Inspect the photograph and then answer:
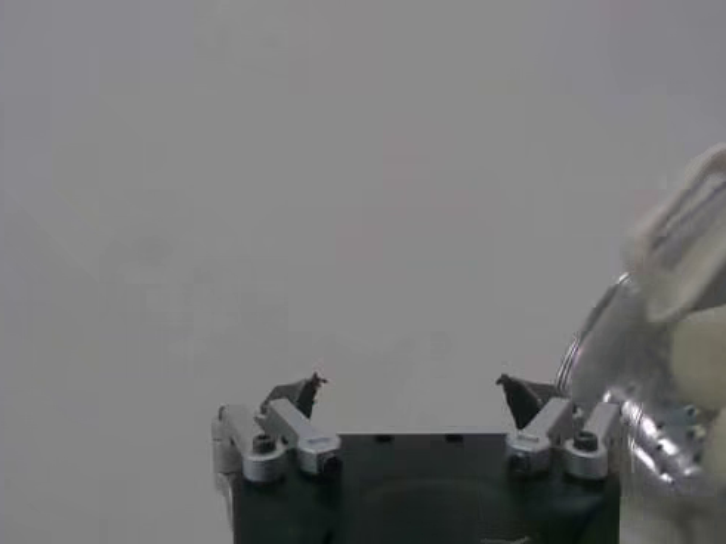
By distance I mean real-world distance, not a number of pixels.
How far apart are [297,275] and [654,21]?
58.3cm

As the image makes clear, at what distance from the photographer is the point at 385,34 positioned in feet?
1.89

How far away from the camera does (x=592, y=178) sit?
581 millimetres

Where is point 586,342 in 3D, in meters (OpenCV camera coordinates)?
(0.159, 0.050, 0.337)

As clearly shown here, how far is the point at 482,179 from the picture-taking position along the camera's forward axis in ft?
1.85

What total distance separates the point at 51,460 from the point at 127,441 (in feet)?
0.24

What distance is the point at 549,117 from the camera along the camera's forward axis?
1.930 ft

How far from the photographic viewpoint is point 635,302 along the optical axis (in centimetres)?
34.2

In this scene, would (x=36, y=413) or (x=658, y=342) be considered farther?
(x=36, y=413)

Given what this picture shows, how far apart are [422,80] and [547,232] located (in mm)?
233

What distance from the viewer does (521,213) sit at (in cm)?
56.3

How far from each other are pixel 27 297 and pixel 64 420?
0.415ft

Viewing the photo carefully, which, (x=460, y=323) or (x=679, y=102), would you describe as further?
(x=679, y=102)

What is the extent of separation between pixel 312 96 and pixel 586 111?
34.0cm

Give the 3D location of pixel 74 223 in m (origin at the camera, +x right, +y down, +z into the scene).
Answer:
(-0.292, -0.049, 0.504)

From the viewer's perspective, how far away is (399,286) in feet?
1.75

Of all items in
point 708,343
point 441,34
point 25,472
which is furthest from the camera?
point 441,34

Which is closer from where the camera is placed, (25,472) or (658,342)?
(658,342)

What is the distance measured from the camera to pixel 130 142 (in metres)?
0.52

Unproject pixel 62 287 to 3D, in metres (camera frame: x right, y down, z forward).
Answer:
(-0.300, 0.016, 0.497)

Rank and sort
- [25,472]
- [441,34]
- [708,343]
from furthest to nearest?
1. [441,34]
2. [25,472]
3. [708,343]

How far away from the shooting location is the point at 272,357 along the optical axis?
51.1 centimetres

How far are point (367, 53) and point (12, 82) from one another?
376mm
